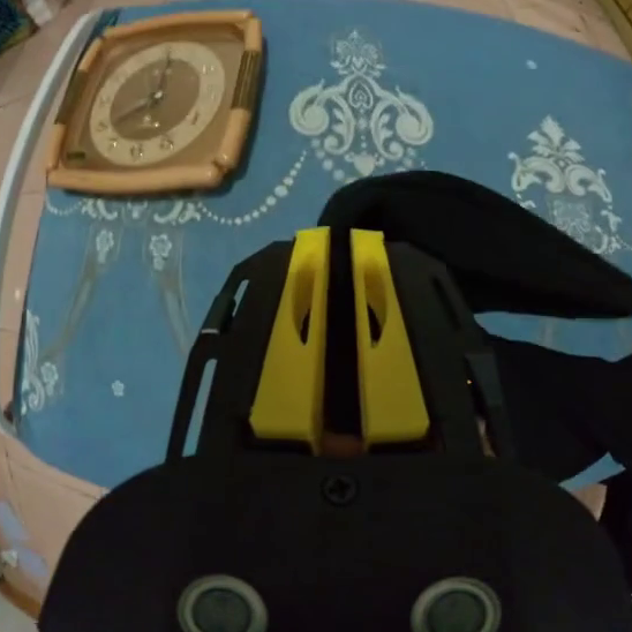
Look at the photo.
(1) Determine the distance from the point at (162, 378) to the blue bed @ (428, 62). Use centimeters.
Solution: Approximately 73.3 cm.
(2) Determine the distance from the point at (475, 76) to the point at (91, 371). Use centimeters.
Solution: Approximately 88.9 cm.
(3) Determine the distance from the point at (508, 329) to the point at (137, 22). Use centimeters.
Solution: Approximately 91.1 cm.
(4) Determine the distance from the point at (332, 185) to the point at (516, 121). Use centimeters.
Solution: Approximately 38.5 cm.
